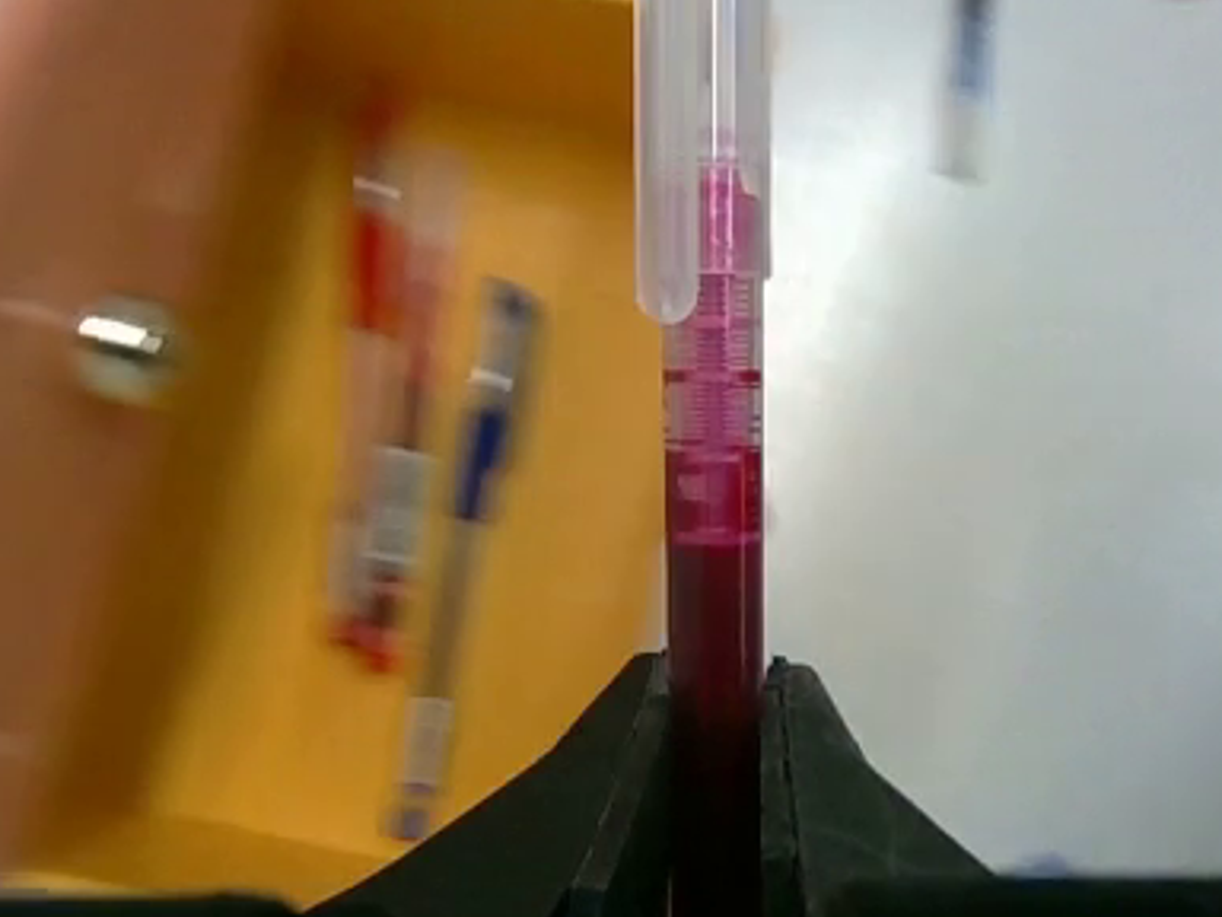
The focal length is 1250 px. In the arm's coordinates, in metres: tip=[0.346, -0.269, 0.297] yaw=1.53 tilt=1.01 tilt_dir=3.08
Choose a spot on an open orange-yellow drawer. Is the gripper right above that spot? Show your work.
Open orange-yellow drawer: at (587, 342)
Going straight down, the gripper lands at: (716, 688)
Error right in the image ≈ -0.037 m
Error up in the image ≈ 0.097 m
Image right, in the arm's axes = (cos(yaw), sin(yaw)) = (cos(1.53), sin(1.53)) = (0.041, 0.999)
Image up, in the arm's axes = (-sin(yaw), cos(yaw)) = (-0.999, 0.041)
Move = error right × image right + error up × image up = -0.037 × (0.041, 0.999) + 0.097 × (-0.999, 0.041) = (-0.098, -0.033) m
New position = tip + move = (0.346, -0.269) + (-0.098, -0.033) = (0.248, -0.302) m
Length of the move = √((-0.098)² + (-0.033)²) = 0.103 m
Lined up (within 0.02 m)? 0.103 ≥ 0.02, so no
